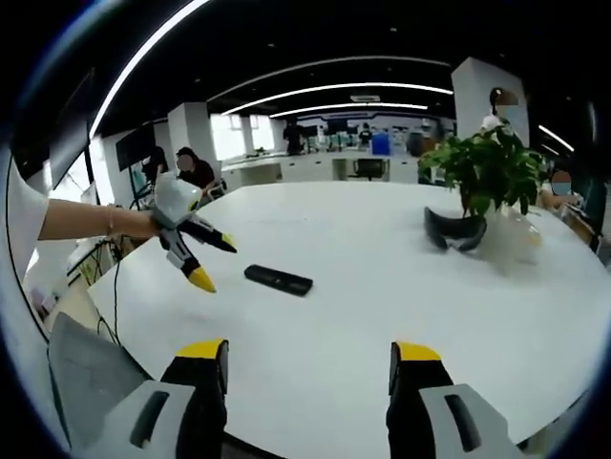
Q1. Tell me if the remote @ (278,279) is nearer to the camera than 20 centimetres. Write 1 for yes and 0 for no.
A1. 0

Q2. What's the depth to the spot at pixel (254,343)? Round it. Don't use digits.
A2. Twenty-seven centimetres

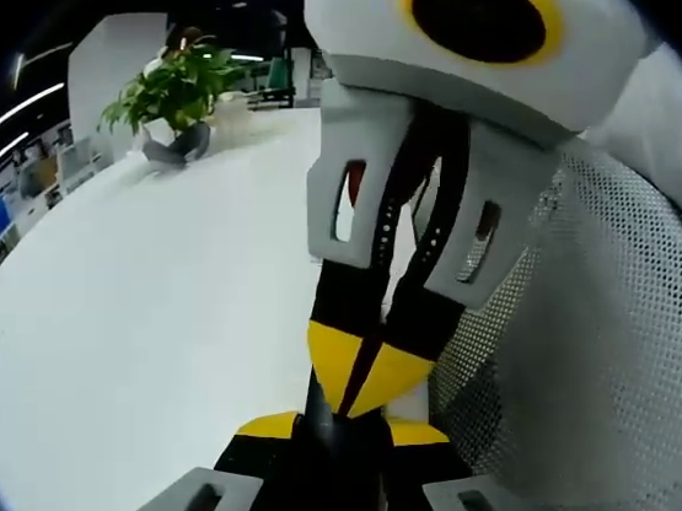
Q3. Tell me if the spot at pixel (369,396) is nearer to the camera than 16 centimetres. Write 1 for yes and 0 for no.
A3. 1

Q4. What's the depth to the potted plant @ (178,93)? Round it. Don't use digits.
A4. Forty-three centimetres

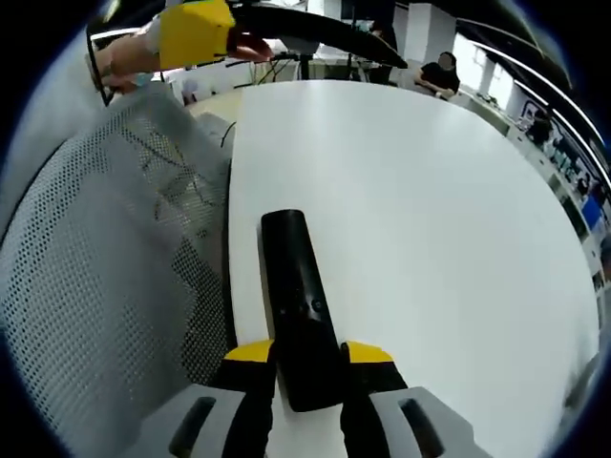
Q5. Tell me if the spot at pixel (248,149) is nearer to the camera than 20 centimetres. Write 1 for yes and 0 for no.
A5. 0

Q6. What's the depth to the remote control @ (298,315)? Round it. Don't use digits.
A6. Twelve centimetres

